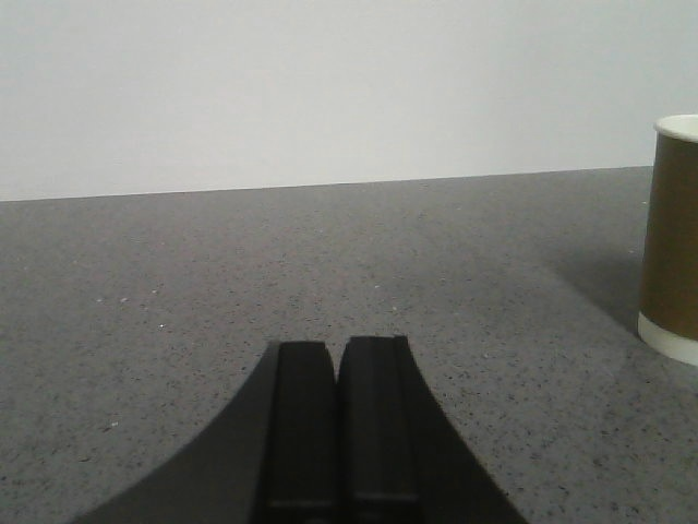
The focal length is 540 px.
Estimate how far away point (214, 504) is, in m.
0.064
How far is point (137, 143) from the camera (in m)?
0.609
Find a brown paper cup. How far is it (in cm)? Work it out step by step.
Pixel: (671, 241)
Edges: (667, 117), (667, 356)
Size in the image = 356 − 117 = 239 px
True size ≈ 14.1 cm
Distance = focal length × true size / size in the image = 540 × 14.1 / 239 = 31.9 cm
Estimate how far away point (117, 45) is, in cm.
56.9
